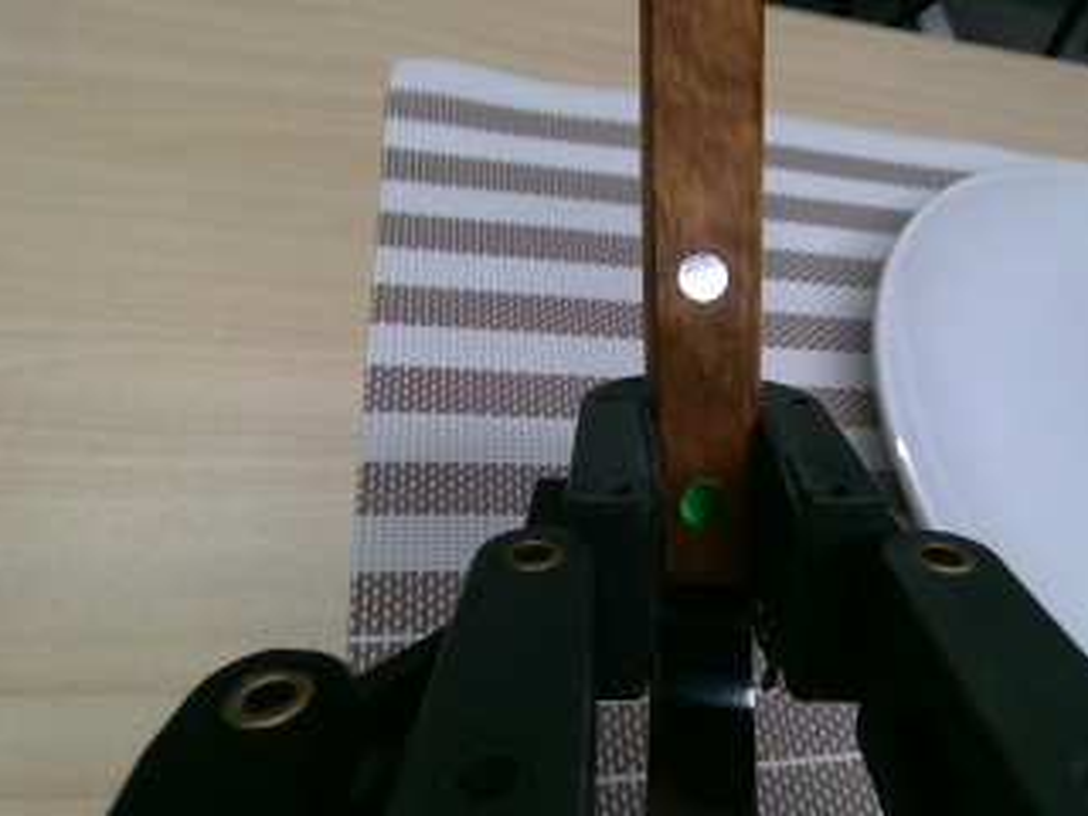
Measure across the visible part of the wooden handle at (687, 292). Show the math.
Real span ≈ 1.3 cm
Opposite edges: (644, 292), (756, 292)
Apparent span = 756 - 644 = 112 px
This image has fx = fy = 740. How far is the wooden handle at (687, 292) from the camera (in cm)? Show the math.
Distance from the camera = focal length · real span / apparent span = 740 · 1.3 / 112 = 8.6 cm
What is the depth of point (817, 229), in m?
0.214
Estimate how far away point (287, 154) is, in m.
0.182
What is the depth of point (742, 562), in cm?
9.3
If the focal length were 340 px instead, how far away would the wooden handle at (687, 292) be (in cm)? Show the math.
Distance from the camera = focal length · real span / apparent span = 340 · 1.3 / 112 = 3.9 cm
